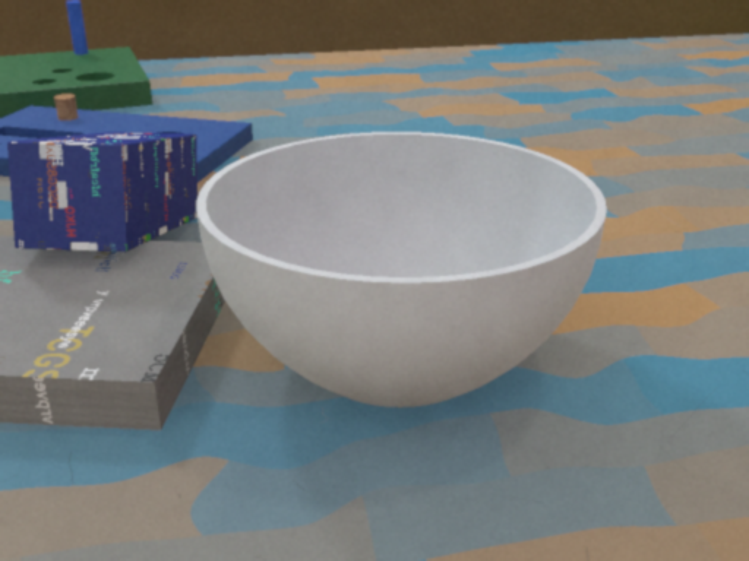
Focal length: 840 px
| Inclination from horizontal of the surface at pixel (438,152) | 87° |
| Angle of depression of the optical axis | 27° |
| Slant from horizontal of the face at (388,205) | 66° |
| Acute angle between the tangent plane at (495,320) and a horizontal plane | 81° |
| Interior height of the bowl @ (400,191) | 60 millimetres |
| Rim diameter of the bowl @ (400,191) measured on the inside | 122 millimetres |
